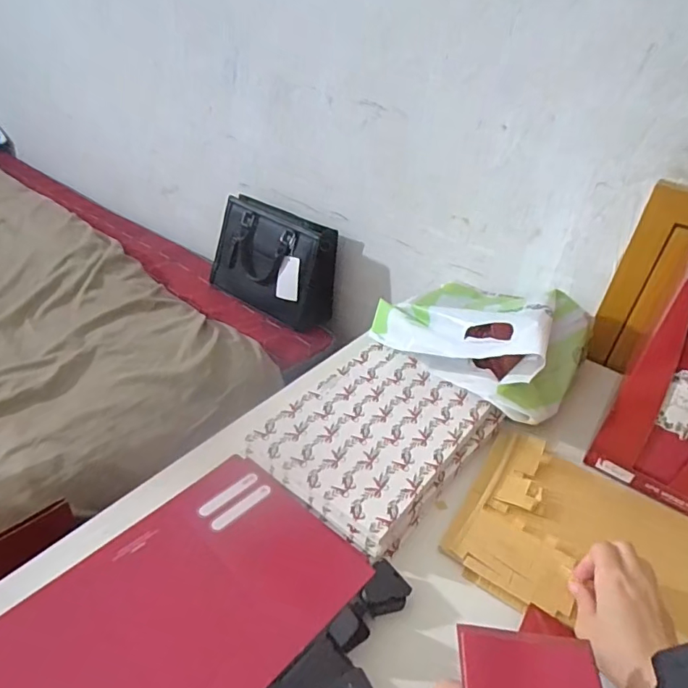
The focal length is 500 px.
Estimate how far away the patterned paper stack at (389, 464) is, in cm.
55.6
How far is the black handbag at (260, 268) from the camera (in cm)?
104.9
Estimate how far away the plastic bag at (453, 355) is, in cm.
65.5
